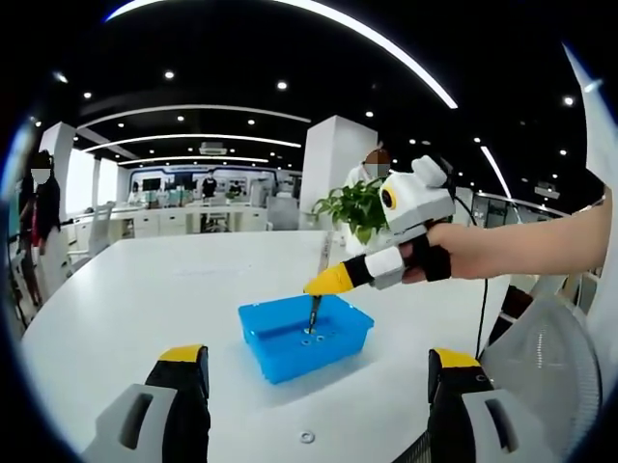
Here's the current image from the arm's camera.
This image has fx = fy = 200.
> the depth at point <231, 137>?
3.827 m
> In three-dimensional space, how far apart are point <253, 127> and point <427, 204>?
4.784 m
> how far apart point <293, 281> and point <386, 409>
0.398 m
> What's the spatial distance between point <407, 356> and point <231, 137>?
5.032 m
